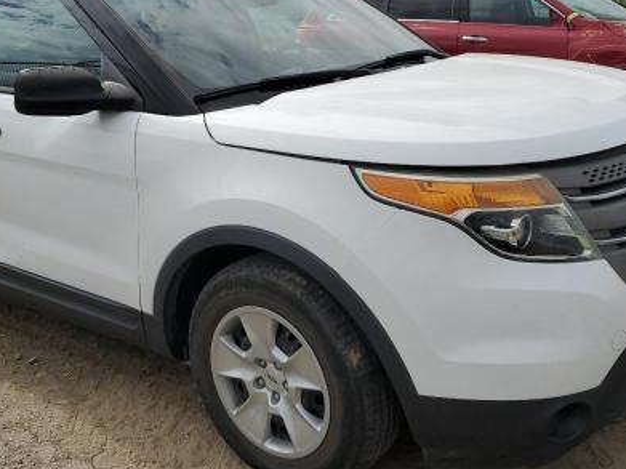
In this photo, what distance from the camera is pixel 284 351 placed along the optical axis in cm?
279

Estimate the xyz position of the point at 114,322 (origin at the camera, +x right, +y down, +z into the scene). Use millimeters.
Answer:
(-754, 334, 3279)

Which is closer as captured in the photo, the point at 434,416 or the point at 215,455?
the point at 434,416

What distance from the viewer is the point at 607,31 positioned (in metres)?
7.88

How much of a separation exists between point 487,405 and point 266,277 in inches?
29.7

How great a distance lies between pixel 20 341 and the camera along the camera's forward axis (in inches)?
169

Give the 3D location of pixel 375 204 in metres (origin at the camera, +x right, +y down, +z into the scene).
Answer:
(0.17, -0.09, 2.45)

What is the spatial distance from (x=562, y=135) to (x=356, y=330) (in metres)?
0.81

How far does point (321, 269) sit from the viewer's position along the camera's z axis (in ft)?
8.37

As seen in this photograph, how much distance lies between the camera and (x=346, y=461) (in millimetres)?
2718

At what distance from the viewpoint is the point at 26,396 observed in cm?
372

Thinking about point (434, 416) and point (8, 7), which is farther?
point (8, 7)

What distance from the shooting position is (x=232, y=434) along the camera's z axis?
303 centimetres

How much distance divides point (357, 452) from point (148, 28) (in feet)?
5.48

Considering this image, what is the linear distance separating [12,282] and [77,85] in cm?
119

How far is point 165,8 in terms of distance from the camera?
3.29 meters

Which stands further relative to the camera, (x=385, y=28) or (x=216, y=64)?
(x=385, y=28)

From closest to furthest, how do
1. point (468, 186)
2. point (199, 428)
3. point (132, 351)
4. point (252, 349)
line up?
point (468, 186) → point (252, 349) → point (199, 428) → point (132, 351)

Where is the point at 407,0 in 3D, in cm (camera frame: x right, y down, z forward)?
(96, -239, 892)

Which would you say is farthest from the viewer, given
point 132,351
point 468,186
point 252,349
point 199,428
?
point 132,351

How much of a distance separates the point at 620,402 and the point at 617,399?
1.5 inches

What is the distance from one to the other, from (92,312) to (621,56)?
5961 mm

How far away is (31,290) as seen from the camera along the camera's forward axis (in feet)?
11.8
